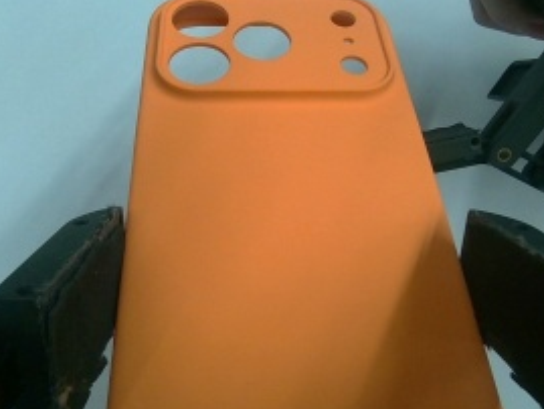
The depth of the case at [282, 268] is 9.2 centimeters.
As for the spot at pixel [245, 146] and the spot at pixel [35, 331], the farther away is the spot at pixel [245, 146].
Of the spot at pixel [243, 217] and the spot at pixel [55, 3], the lower depth value goes to the spot at pixel [243, 217].
The camera is separated from the spot at pixel [350, 199] by 10.1 centimeters.
In this image, the depth of the spot at pixel [431, 252] is roughly 9.6 centimeters.
From where the picture was taken, the spot at pixel [174, 391] is about 7.8 centimeters away.
The real-world distance between the case at [282, 268] and the spot at pixel [55, 3] is approximately 25.5 centimeters.
